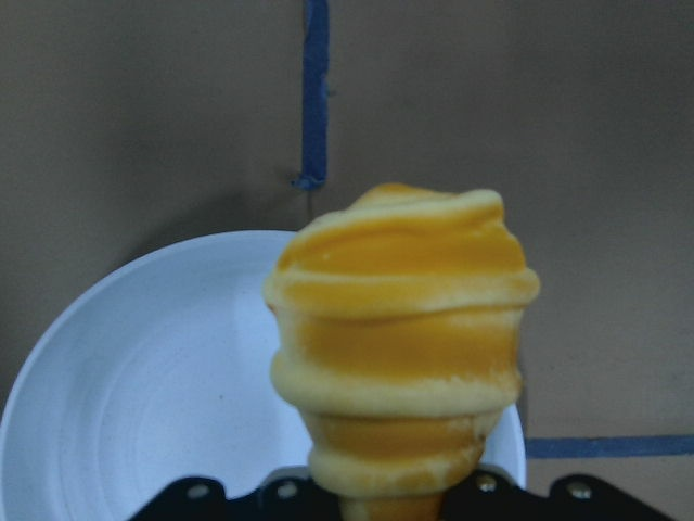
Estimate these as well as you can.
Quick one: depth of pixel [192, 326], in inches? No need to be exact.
Depth: 8 inches.

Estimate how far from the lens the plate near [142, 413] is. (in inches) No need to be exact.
About 8 inches from the camera.

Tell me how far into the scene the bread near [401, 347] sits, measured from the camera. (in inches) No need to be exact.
The depth is 4 inches.

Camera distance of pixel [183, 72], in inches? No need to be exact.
Somewhere near 8 inches.

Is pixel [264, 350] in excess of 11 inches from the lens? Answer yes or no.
no

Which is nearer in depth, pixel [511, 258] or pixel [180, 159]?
The closer one is pixel [511, 258].

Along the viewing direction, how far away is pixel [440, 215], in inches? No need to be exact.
Close to 4 inches.

